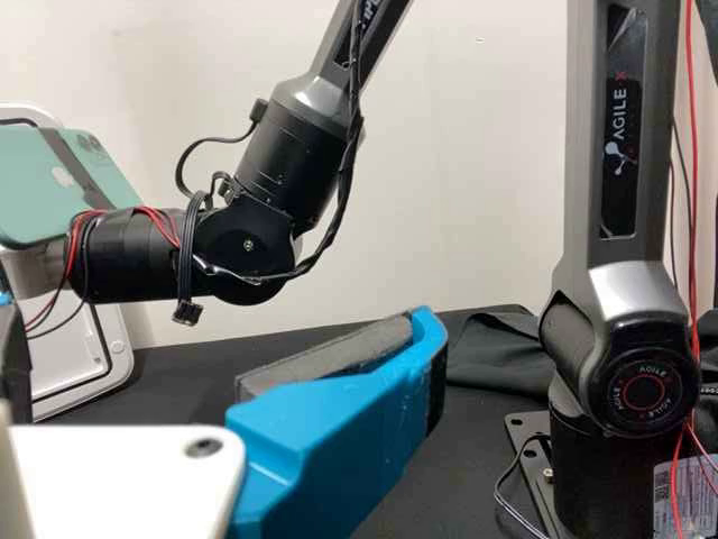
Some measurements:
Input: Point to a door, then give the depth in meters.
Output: can't see any door
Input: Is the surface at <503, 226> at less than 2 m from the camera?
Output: yes
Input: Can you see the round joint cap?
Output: yes
